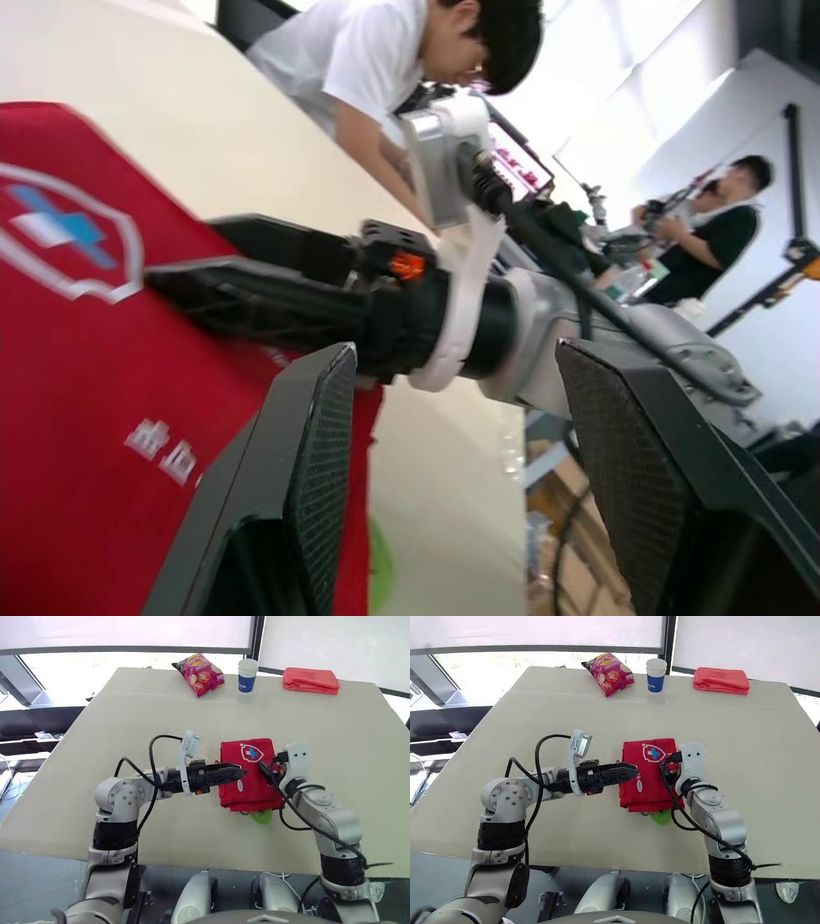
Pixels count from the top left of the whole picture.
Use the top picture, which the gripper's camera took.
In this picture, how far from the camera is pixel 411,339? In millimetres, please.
189
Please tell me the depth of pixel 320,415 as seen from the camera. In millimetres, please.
73
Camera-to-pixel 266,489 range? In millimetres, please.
61
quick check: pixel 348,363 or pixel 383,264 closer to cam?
pixel 348,363
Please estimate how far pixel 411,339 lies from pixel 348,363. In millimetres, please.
94
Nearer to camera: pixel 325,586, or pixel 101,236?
pixel 325,586
